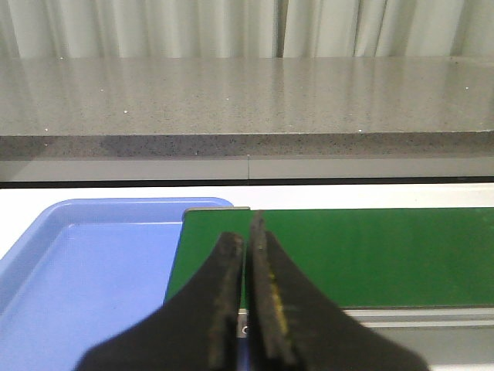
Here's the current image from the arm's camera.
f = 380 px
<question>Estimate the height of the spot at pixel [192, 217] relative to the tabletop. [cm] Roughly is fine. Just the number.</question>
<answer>7</answer>
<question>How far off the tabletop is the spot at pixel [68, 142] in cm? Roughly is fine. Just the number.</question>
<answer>8</answer>
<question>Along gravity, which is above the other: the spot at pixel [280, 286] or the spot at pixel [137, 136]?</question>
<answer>spot at pixel [280, 286]</answer>
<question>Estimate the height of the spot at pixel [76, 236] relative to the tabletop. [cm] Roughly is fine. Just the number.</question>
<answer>0</answer>
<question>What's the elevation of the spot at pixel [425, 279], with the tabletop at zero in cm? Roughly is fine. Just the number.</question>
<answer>7</answer>
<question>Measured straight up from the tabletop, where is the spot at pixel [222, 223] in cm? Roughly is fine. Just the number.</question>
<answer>7</answer>
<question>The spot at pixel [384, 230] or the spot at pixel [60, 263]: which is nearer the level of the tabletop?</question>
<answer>spot at pixel [60, 263]</answer>
